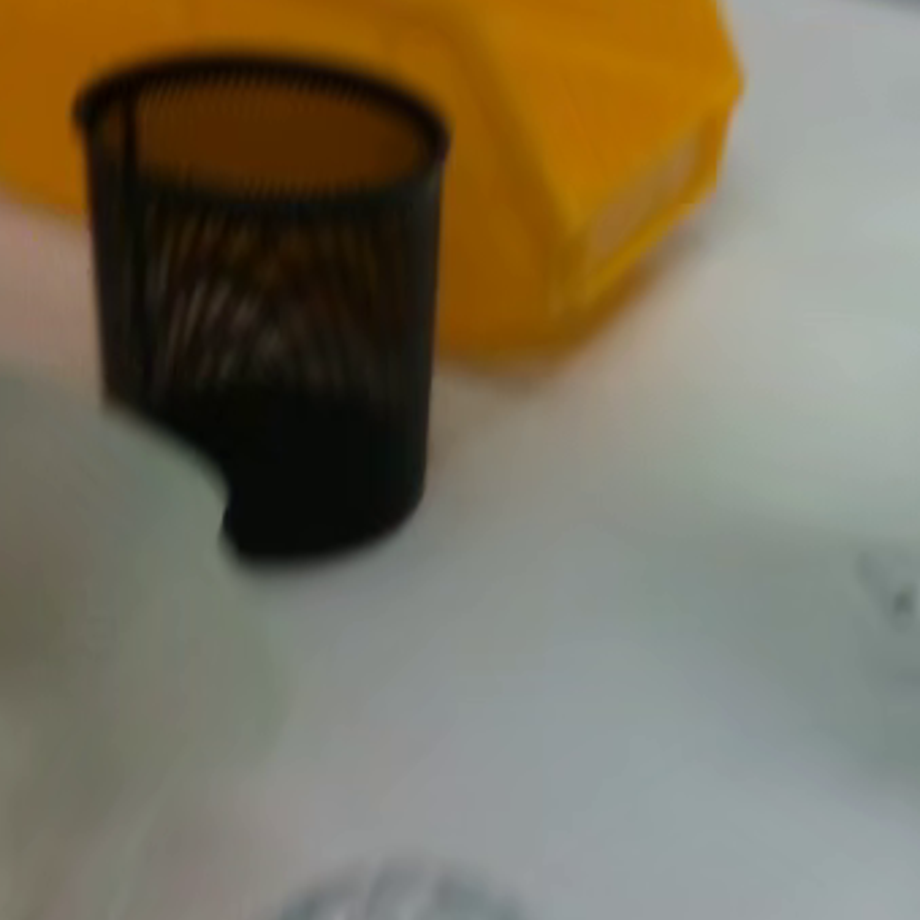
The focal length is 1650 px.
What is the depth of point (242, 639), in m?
0.305
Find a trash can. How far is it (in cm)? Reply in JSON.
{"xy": [291, 337], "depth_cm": 37.5}
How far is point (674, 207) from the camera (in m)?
0.540
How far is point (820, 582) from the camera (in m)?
0.436
